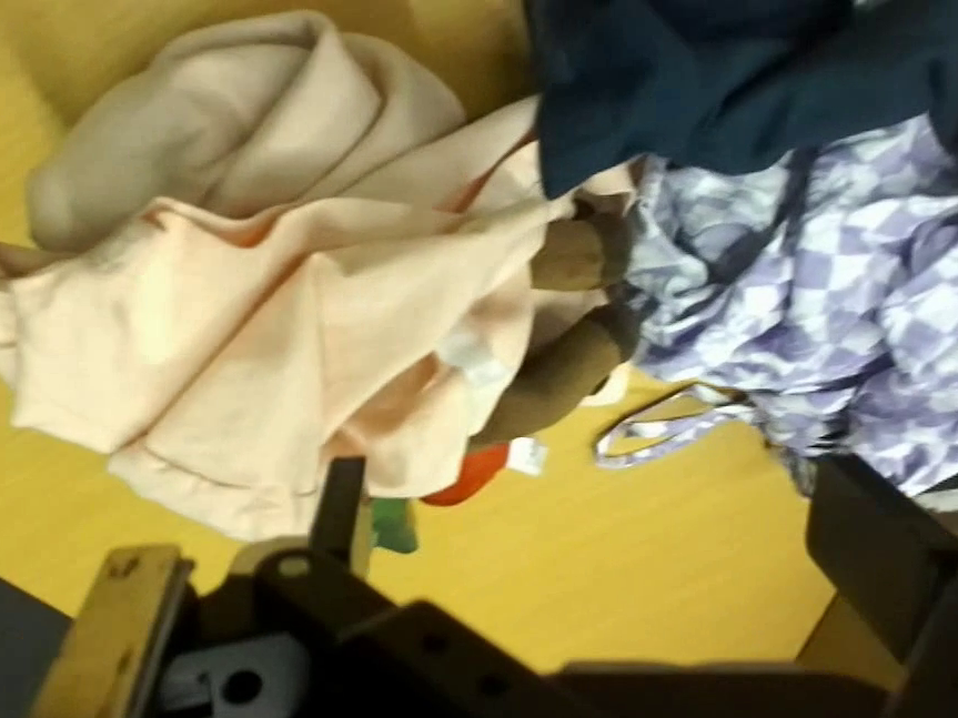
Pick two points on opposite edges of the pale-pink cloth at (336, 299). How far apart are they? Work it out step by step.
Real size ≈ 17.5 cm
Opposite edges: (32, 178), (515, 371)
Size in pixels = √((515 − 32)² + (371 − 178)²) = 520 px
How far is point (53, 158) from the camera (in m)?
0.275
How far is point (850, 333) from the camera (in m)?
0.346
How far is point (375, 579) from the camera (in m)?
0.542
